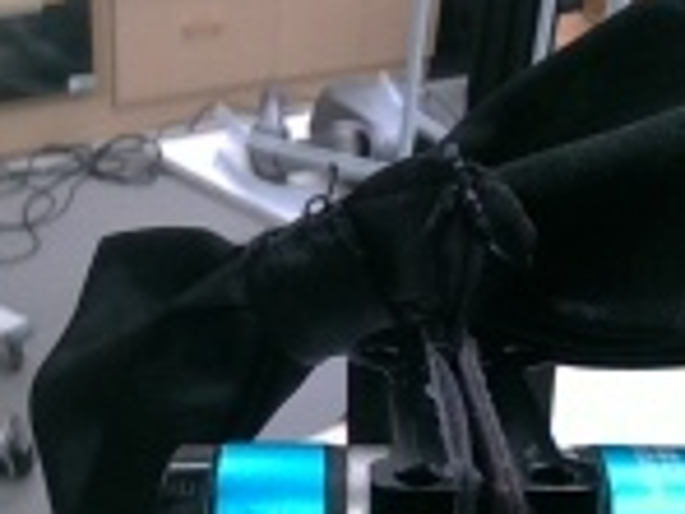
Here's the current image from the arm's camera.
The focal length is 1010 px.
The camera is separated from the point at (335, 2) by 329 centimetres.
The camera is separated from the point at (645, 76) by 11 centimetres.
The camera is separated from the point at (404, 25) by 355 centimetres.
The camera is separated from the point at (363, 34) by 342 centimetres.
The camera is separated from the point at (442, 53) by 360 centimetres.
